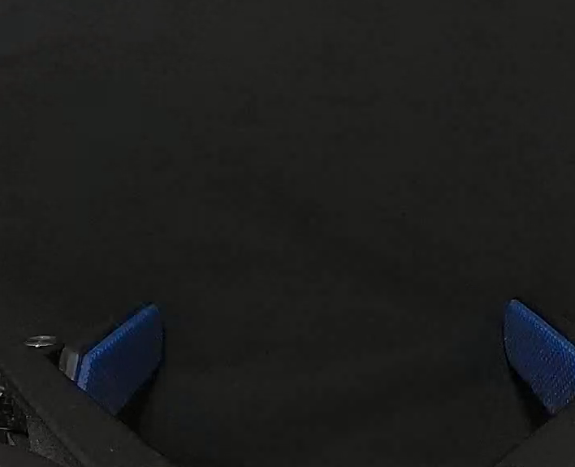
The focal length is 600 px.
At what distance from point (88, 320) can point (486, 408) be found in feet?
0.322

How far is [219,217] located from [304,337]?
3.8 cm

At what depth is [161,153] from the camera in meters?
0.162

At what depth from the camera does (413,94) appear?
0.165 meters

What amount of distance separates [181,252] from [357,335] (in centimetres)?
4.8

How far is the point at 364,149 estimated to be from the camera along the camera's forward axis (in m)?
0.158

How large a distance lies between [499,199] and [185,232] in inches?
3.22

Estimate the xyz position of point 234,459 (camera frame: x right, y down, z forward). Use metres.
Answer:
(-0.013, 0.051, 0.129)

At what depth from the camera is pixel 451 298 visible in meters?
0.141

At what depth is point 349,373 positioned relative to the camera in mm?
136

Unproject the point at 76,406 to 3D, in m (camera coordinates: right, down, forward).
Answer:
(-0.029, 0.024, 0.076)

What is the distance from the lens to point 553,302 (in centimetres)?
13.9

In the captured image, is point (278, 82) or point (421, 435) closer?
point (421, 435)

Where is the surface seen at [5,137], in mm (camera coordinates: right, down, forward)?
(-87, -27, 169)

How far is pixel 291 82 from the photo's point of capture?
16.9 cm

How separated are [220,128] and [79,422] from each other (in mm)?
106

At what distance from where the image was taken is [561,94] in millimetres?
162

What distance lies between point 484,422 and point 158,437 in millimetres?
74

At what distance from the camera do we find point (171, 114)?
0.168 metres

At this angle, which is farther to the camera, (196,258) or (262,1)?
(262,1)

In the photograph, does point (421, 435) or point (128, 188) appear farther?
point (128, 188)
